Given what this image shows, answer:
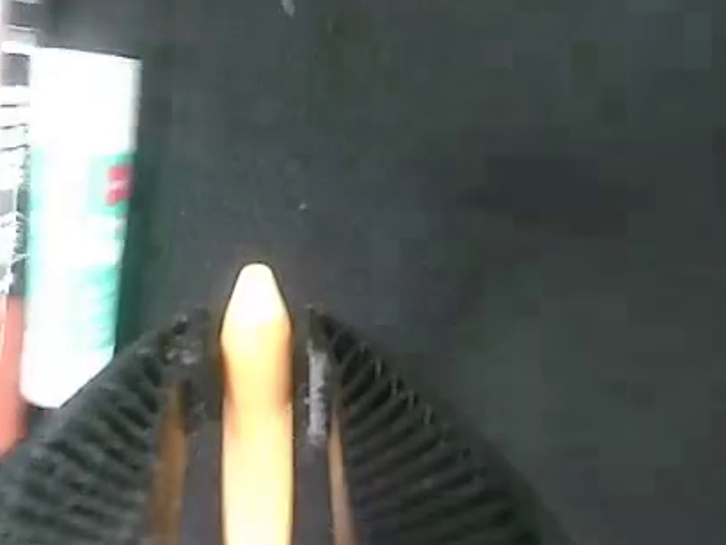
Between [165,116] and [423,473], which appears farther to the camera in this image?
[165,116]

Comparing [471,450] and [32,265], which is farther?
[32,265]

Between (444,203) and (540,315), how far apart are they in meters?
0.040

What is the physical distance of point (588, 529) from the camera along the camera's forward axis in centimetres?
23.6

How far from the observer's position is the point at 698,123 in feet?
0.681

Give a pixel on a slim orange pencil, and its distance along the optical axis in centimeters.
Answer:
(256,416), 13.5 centimeters

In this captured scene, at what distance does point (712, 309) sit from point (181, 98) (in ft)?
0.486

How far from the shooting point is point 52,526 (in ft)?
0.289

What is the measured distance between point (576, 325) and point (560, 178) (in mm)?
40

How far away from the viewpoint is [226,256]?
20.0cm

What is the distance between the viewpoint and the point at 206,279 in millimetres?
201

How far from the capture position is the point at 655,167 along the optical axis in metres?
0.209

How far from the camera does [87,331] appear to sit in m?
0.182

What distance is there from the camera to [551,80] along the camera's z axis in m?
0.200

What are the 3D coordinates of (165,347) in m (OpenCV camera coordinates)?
(-0.031, 0.012, 0.124)

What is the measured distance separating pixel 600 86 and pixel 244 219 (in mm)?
94

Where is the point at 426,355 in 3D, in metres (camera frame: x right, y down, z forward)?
(0.017, 0.022, 0.215)

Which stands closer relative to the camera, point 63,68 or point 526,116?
point 63,68
